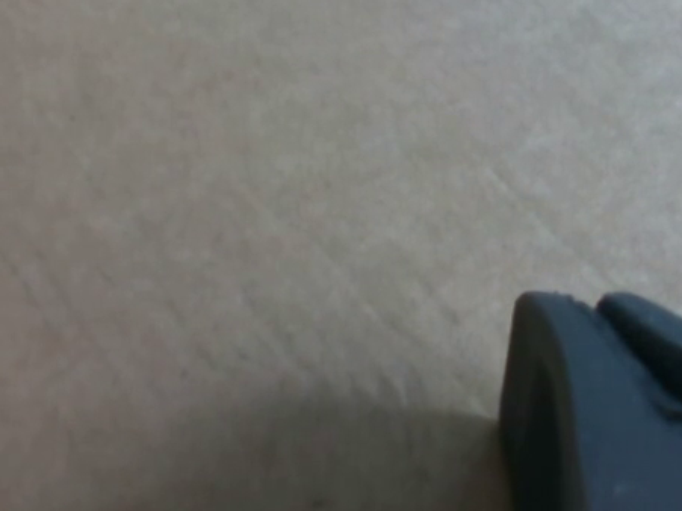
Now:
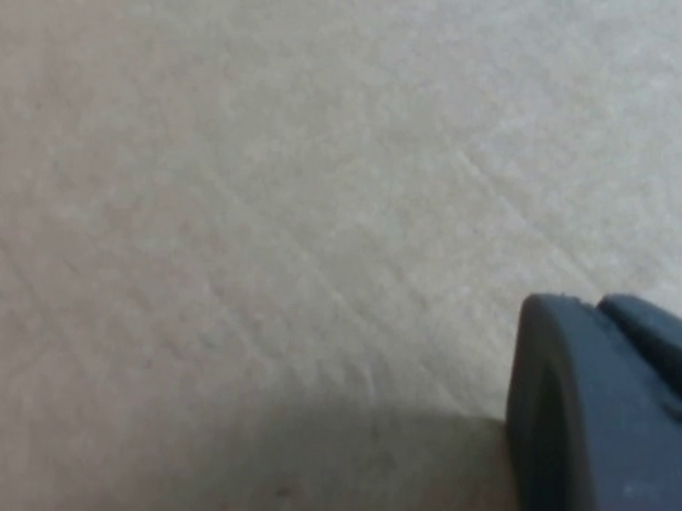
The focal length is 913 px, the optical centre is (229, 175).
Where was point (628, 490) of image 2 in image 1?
on the gripper
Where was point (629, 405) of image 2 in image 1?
on the gripper
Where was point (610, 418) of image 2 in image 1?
on the gripper
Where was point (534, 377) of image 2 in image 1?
on the gripper
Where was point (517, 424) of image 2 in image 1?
on the gripper
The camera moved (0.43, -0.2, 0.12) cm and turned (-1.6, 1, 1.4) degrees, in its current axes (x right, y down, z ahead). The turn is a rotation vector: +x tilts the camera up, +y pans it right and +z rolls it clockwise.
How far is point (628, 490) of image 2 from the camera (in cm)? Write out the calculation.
In image 1: it moves with the camera, so can't triangulate
Depth ≈ 7.1 cm
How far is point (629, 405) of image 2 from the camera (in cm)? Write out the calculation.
In image 1: it moves with the camera, so can't triangulate
Depth ≈ 8.6 cm
